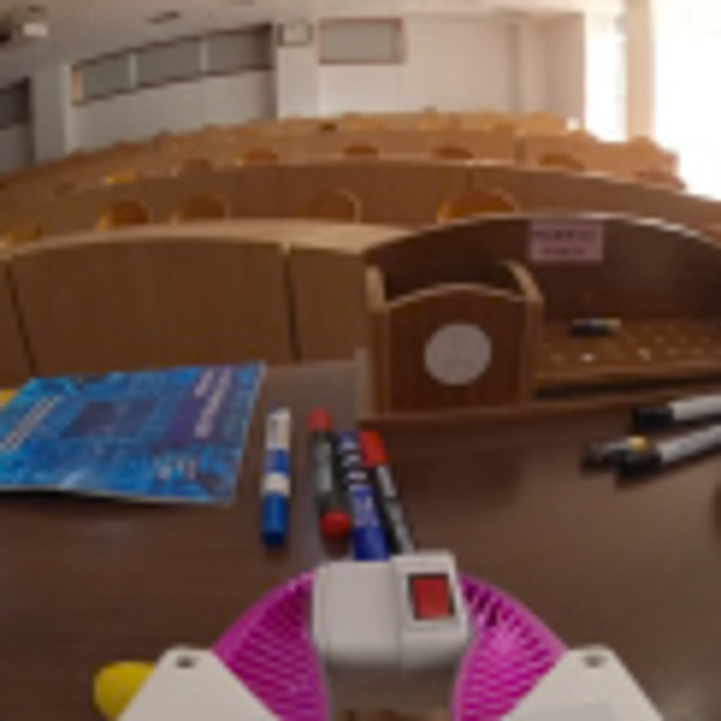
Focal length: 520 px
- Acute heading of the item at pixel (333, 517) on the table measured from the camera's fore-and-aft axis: 8°
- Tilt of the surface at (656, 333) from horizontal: 5°
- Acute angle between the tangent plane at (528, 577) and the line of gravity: 90°
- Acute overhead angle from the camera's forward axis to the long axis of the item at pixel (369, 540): 7°
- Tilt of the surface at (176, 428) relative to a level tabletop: 3°
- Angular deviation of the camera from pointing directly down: 64°
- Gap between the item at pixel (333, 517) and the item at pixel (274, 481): 1.4 centimeters
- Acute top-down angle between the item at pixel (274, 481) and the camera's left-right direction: 84°
